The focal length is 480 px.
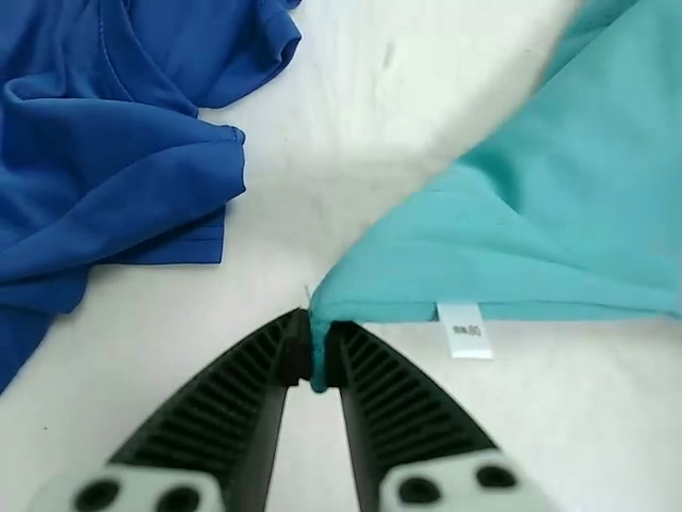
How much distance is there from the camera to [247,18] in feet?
0.650

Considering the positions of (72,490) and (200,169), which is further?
(200,169)

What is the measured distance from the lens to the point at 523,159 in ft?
0.585

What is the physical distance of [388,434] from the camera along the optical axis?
0.088m

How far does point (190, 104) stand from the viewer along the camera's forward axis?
212 mm

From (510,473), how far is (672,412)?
162 mm

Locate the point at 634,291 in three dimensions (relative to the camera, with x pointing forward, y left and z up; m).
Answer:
(0.172, -0.105, -0.013)

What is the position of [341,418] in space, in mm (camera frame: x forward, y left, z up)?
(220, 0, -75)

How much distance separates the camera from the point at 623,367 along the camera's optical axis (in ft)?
0.647

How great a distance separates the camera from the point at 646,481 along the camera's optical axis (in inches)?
7.76

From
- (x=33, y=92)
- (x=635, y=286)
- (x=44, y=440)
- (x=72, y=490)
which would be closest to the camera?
(x=72, y=490)

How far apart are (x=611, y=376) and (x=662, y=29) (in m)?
0.134

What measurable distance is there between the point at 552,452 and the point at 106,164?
0.730 ft

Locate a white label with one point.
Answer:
(464, 330)

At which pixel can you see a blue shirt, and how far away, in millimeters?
[97, 140], 198 millimeters

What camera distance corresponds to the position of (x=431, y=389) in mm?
99

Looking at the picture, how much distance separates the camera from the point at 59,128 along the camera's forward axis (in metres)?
0.198

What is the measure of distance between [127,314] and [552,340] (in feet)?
0.647

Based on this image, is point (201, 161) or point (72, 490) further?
point (201, 161)
